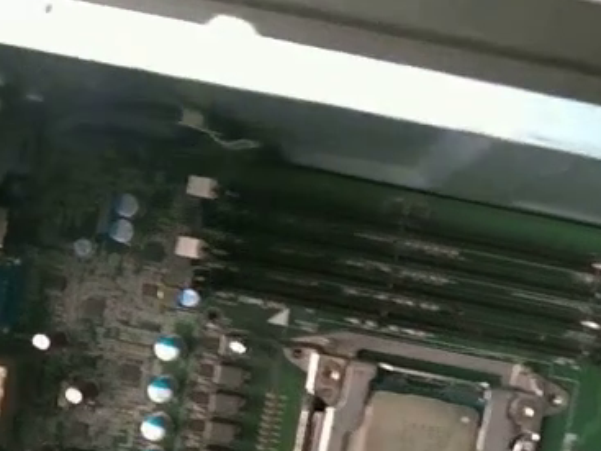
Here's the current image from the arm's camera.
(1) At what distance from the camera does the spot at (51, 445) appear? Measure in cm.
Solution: 23.8
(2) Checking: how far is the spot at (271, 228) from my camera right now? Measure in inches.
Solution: 9.3
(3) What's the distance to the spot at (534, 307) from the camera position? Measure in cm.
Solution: 22.6
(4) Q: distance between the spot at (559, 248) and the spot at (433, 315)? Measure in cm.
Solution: 5.1
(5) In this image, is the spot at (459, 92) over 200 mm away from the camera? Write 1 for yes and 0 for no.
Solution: 0
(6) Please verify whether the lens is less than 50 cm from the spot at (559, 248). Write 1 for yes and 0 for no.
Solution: 1
